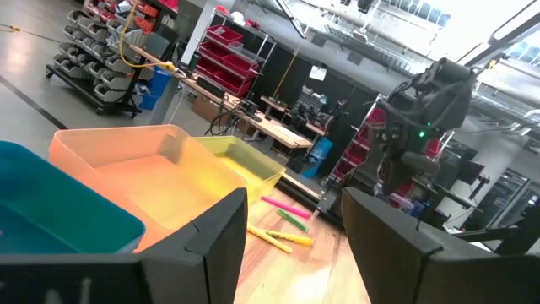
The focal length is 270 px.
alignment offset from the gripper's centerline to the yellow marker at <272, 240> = 0.010 m left, then 0.263 m down
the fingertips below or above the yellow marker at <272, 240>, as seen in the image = above
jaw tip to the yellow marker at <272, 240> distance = 0.414 m
